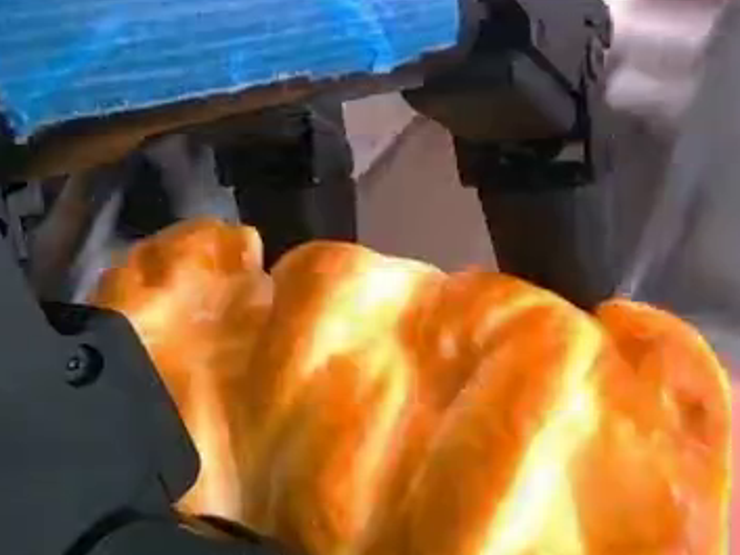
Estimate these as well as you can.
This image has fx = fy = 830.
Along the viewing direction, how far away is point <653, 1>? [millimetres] 1096 millimetres
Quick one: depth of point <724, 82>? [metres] 0.945 metres
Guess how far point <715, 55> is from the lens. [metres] 0.933 metres
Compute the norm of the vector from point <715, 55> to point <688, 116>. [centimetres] 8.4 centimetres
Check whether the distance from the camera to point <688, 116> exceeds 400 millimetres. yes
